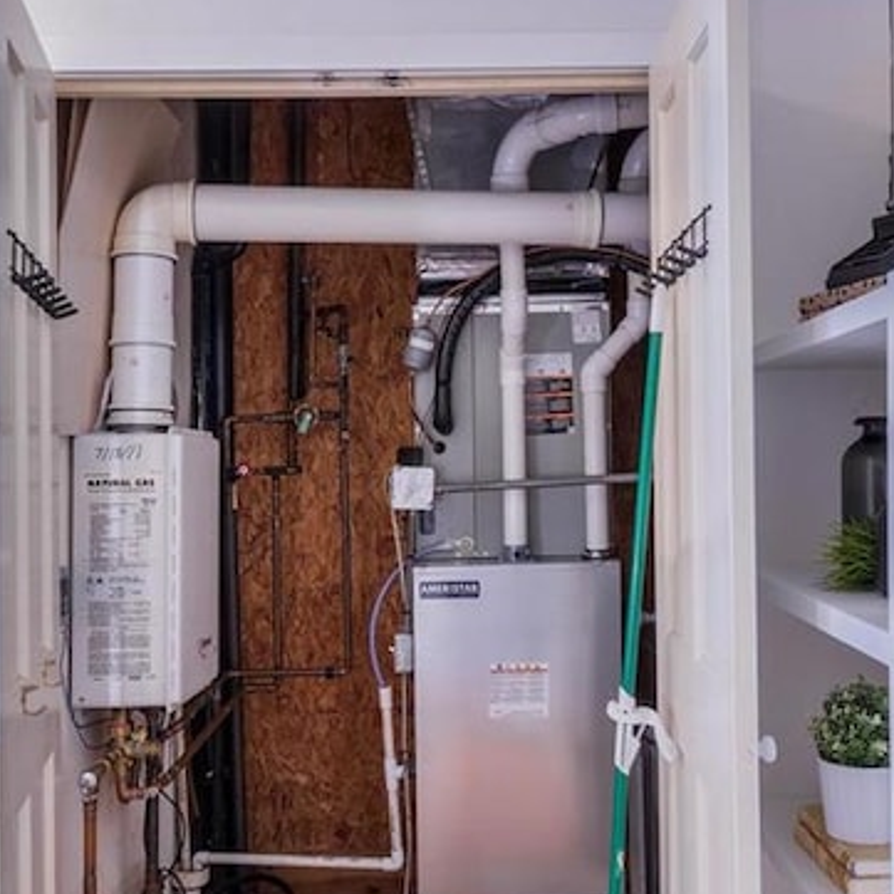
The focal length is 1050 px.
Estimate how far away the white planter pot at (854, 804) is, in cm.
147.9
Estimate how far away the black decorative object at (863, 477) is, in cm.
156.1
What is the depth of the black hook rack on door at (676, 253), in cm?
166.3
